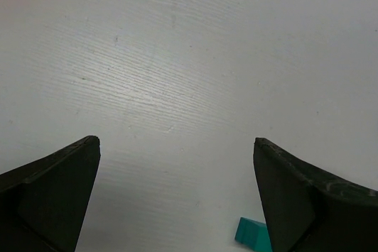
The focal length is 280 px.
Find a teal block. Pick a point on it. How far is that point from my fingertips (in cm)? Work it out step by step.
Where the fingertips would meet: pixel (174, 143), depth ≈ 14.9 cm
Teal block: pixel (251, 231), depth ≈ 28.8 cm
Ahead = object depth − fingertip depth = 28.8 − 14.9 = 13.9 cm
Right of the fingertips ≈ 7.4 cm
Down from the fingertips ≈ 10.8 cm
Straight-line distance = √(ahead² + right² + down²) = √(13.9² + 7.4² + 10.8²) = 19.1 cm
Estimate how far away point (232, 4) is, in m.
0.323
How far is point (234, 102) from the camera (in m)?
0.316
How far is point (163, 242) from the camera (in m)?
0.282
